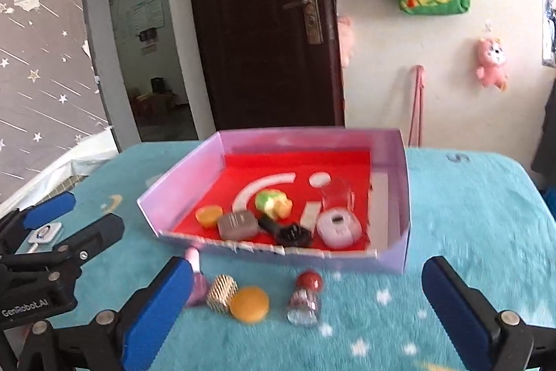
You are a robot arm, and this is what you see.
### If the amber pebble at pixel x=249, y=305 were turned to face the white oval compact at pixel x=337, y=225, would it be facing to the left or right in the photo? Answer in JSON.
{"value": "right"}

### Suppose a robot labels objects in order along a horizontal pass, and the amber pebble gets a later label than the white oval compact. Did it start at the left or right? Answer in JSON.
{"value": "right"}

### To remove the part of the lilac box at pixel x=163, y=205 from the shot by discarding one half, right or left, which half goes? Answer in JSON.
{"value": "left"}

